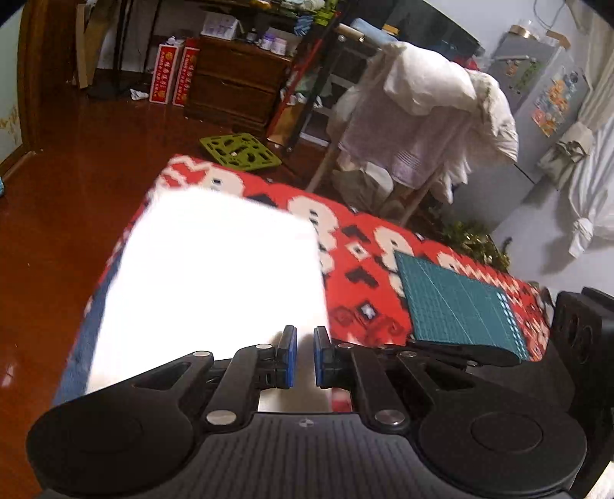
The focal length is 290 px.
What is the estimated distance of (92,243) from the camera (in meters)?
0.723

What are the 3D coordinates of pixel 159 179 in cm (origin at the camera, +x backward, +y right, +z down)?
(-29.7, -17.5, -10.6)

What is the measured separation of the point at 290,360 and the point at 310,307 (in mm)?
78

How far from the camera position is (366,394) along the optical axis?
70mm

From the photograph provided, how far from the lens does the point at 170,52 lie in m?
1.116

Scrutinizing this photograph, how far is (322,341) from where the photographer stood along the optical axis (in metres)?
0.125

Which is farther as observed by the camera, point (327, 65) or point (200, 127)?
point (200, 127)

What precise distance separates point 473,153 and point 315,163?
2.956 ft

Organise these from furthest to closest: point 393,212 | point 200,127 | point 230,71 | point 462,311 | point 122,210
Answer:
point 200,127 > point 230,71 > point 393,212 > point 122,210 > point 462,311

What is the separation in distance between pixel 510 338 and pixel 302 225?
16.49 inches

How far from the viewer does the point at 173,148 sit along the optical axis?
115.8cm

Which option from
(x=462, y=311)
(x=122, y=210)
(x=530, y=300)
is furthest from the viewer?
(x=122, y=210)

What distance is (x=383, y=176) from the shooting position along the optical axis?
140.7 centimetres

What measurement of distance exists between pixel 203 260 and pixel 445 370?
14.6 centimetres

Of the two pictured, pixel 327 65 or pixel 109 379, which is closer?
pixel 109 379

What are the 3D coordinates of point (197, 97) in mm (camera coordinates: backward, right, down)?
(-1299, -611, -949)

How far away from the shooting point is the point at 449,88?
0.521 meters

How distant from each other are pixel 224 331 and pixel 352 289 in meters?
0.190

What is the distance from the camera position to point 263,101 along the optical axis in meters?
1.314

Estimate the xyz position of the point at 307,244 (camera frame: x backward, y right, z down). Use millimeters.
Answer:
(-223, 0, -18)

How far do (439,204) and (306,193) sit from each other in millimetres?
1440

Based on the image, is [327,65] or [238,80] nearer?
[327,65]

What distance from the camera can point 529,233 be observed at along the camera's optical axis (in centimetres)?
142.6
